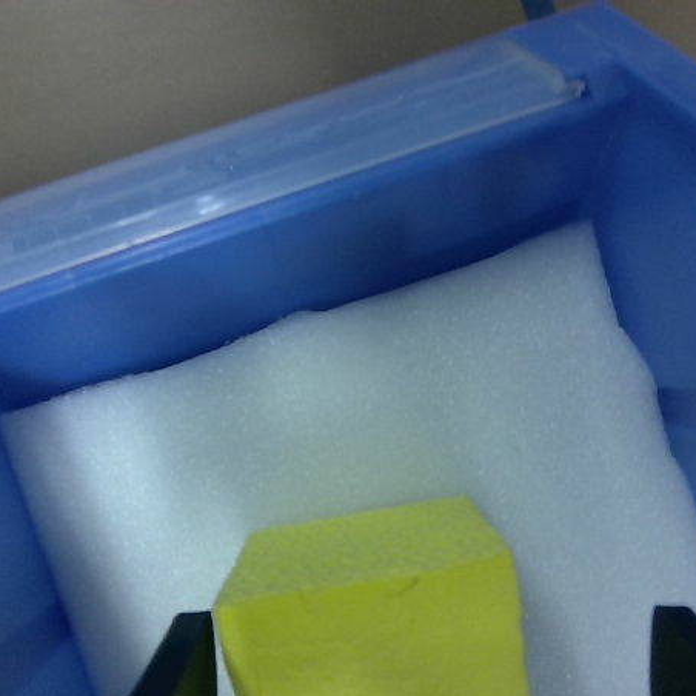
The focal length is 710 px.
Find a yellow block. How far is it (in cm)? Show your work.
Position in the image: (370, 624)
Edge pixels: (224, 649), (519, 615)
Span in pixels = √((519 - 224)² + (649 - 615)²) = 297 px
Actual span ≈ 5.6 cm
Depth = focal length · actual span / span in pixels = 710 · 5.6 / 297 = 13.4 cm
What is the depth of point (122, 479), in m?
0.19
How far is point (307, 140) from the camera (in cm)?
16.9
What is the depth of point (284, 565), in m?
0.15
